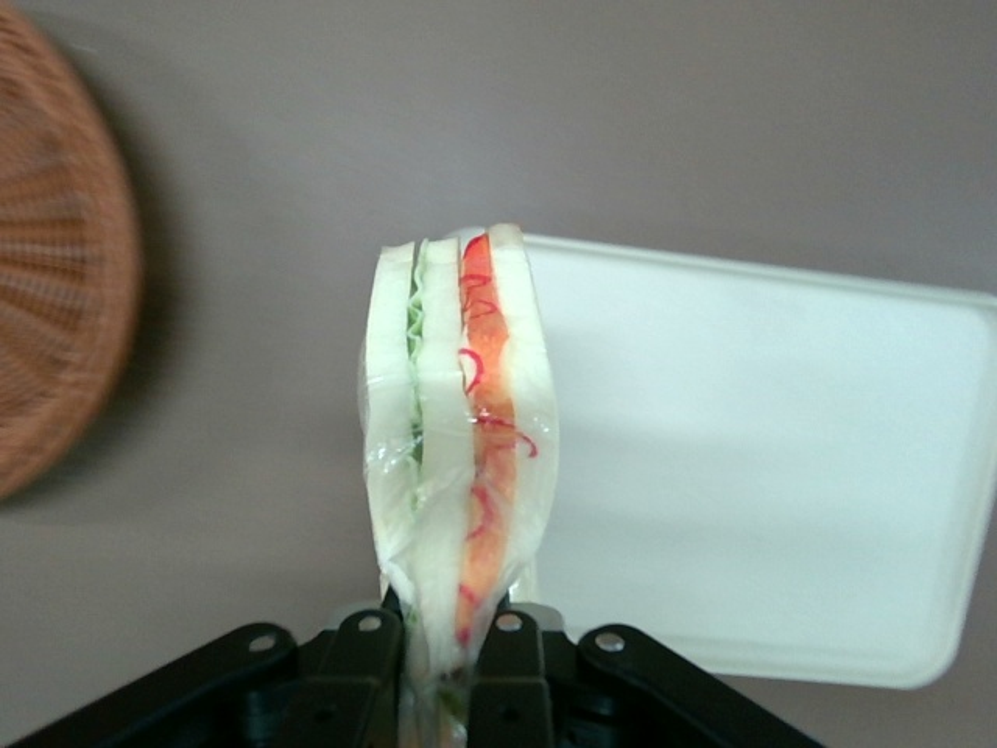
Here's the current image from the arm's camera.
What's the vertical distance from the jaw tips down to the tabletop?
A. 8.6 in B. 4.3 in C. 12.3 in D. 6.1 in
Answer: A
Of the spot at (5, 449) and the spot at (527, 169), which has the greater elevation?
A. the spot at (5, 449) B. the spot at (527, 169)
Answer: A
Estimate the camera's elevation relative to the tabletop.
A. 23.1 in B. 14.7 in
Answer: B
